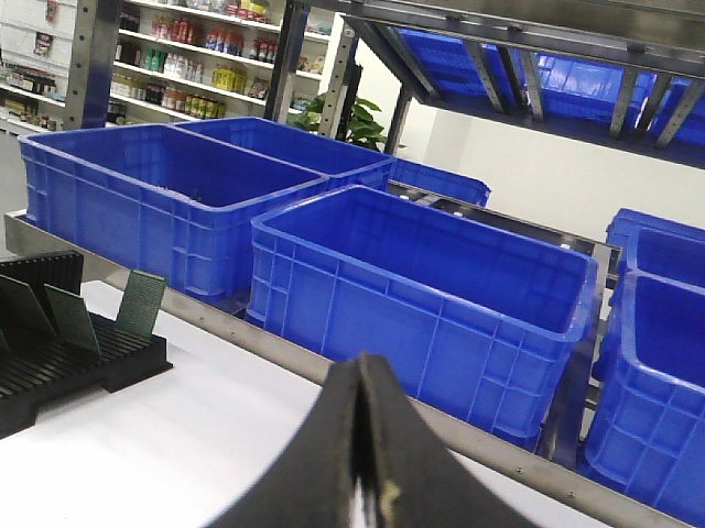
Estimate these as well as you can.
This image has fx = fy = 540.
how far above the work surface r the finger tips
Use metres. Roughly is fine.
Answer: The tool tip's height over the work surface is 0.29 m.
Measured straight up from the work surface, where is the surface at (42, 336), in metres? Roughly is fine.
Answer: Relative to the work surface, the height of the surface at (42, 336) is 0.03 m.
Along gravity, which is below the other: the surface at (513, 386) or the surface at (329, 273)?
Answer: The one that's lower is the surface at (513, 386).
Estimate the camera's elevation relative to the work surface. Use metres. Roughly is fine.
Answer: The lens's height over the work surface is 0.35 m.
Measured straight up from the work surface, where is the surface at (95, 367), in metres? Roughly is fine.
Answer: The surface at (95, 367) is 0.03 m above the work surface.
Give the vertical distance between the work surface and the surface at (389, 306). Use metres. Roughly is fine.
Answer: Measured up from the work surface, the surface at (389, 306) is at 0.14 m.
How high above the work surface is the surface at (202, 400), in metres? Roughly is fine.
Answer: Measured up from the work surface, the surface at (202, 400) is at 0.00 m.
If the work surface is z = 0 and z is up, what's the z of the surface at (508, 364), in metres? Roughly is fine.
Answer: The surface at (508, 364) is 0.13 m above the work surface.
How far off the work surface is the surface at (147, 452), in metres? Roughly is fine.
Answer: Relative to the work surface, the height of the surface at (147, 452) is 0.00 m.
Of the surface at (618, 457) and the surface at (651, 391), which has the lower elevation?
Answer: Of the surface at (618, 457) and the surface at (651, 391), the surface at (618, 457) is lower.
